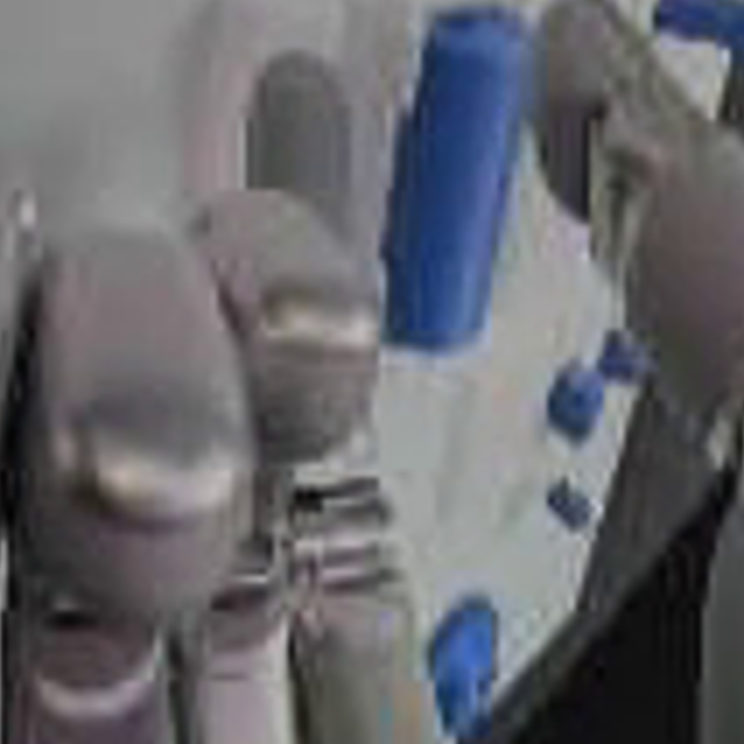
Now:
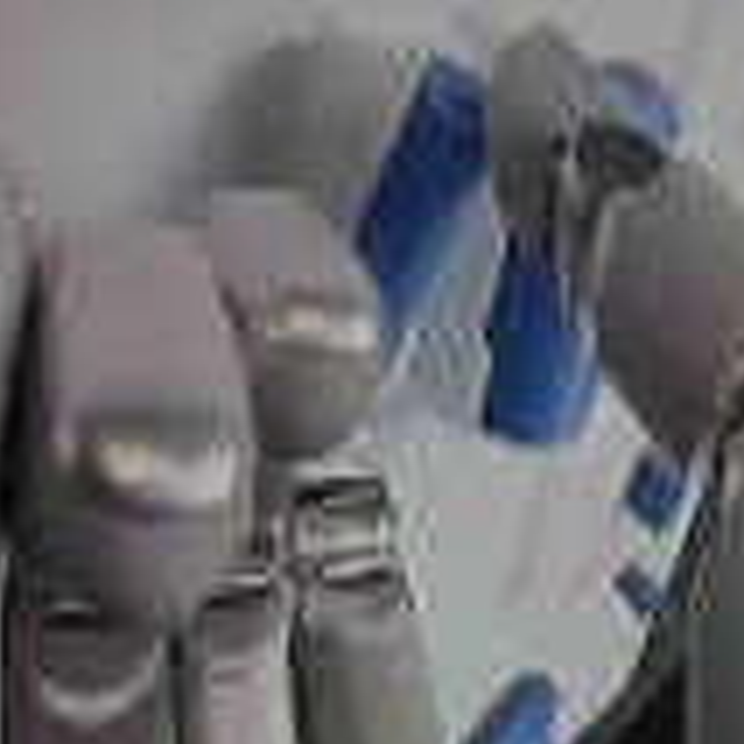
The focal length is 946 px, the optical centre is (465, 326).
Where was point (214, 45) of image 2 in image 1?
[154, 21]
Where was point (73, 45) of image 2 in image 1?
[39, 30]
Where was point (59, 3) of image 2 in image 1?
out of view
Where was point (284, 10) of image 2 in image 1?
out of view
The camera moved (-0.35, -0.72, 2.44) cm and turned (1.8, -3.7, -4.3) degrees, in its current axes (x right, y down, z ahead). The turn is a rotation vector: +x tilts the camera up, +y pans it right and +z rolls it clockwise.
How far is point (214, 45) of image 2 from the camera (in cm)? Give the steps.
Same point in image 1: (154, 21)
Lens distortion: too large to triangulate
Depth by eye ~ 12.3 cm
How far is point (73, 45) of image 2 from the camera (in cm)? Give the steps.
Same point in image 1: (39, 30)
Lens distortion: too large to triangulate
Depth by eye ~ 10.7 cm
